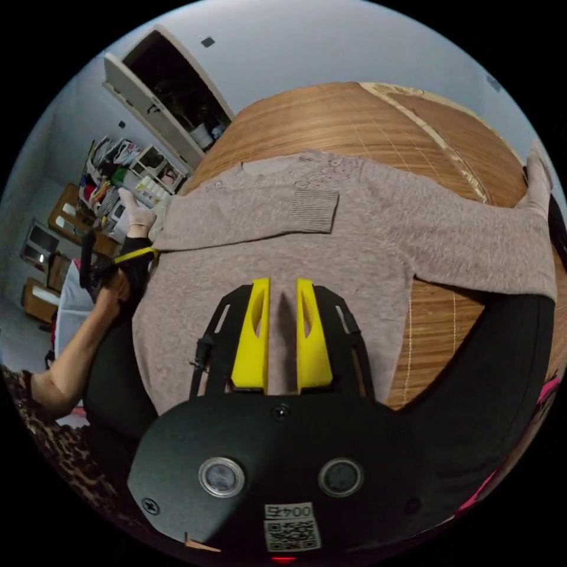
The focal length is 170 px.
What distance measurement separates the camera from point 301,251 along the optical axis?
0.215 metres

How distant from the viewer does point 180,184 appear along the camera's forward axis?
1.710m

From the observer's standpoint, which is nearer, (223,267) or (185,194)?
(223,267)

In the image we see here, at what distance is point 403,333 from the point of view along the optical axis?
146 mm

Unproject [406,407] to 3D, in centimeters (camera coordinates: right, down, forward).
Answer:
(13.9, 13.3, 12.1)

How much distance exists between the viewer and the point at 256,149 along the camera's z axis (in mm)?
362

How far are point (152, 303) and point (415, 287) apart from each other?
466 mm

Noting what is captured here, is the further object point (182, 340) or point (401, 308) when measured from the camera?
point (182, 340)

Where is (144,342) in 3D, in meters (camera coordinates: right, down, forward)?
(-0.301, 0.122, 0.276)

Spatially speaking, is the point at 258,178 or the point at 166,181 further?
the point at 166,181

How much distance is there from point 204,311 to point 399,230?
0.302m

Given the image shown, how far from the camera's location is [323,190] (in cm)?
23.2

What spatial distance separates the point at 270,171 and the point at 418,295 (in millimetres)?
342

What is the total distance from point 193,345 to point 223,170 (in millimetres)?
439

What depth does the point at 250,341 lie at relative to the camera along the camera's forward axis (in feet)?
0.247

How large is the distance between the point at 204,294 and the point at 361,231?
0.253m

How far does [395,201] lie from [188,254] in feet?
1.222

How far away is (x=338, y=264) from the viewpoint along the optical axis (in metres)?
0.194

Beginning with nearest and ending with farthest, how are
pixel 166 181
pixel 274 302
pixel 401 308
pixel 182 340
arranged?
pixel 401 308 < pixel 274 302 < pixel 182 340 < pixel 166 181

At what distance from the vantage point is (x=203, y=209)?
32.4 cm

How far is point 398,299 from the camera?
15.6 centimetres

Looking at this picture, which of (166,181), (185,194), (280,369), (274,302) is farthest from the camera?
(166,181)

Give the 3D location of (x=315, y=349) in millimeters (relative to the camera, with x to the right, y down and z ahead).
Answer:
(16, 28, 72)
